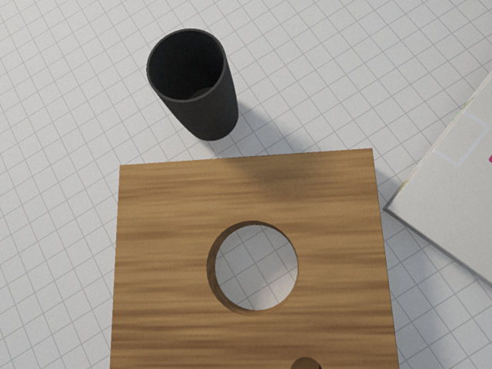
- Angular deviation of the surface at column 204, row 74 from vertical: 3°
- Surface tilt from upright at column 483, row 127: 81°
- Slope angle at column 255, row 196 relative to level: 0°
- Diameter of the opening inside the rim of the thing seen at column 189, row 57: 33mm
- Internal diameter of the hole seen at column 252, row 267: 42mm
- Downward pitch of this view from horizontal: 76°
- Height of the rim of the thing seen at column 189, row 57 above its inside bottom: 47mm
